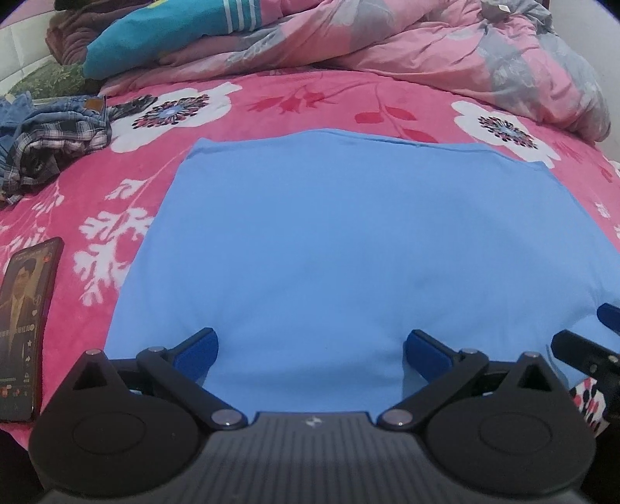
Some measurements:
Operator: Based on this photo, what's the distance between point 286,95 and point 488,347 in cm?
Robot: ~44.8 centimetres
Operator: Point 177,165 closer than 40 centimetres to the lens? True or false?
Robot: true
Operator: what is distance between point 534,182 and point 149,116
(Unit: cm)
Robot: ~57.7 centimetres
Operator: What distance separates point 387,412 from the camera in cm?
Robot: ~6.4 centimetres
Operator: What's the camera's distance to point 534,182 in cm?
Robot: ~26.9 centimetres
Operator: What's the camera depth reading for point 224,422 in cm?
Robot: ~6.0 centimetres
